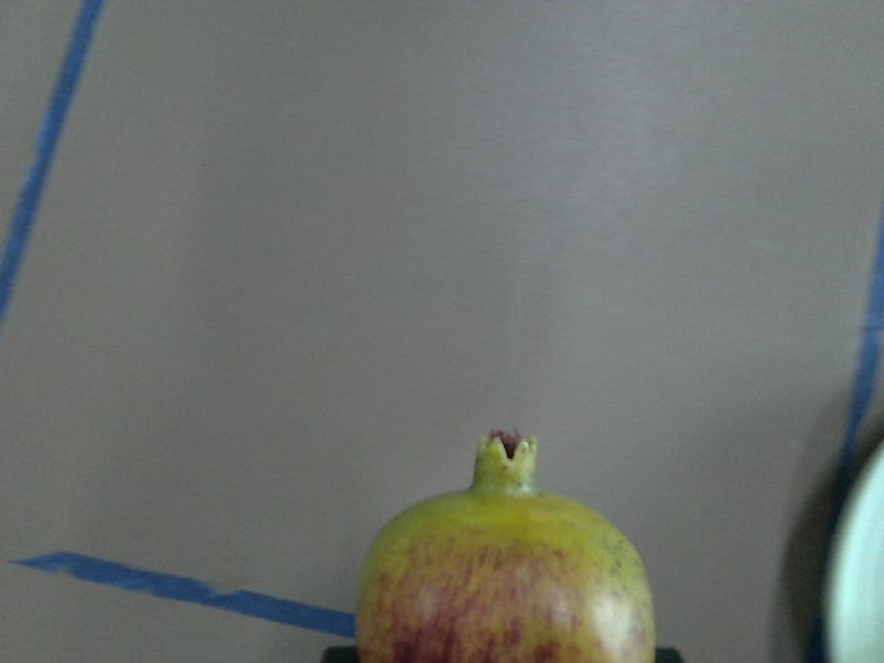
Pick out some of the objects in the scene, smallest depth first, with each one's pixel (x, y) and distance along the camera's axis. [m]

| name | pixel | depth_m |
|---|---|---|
| blue tape | [166, 586] | 0.279 |
| blue tape | [22, 223] | 0.294 |

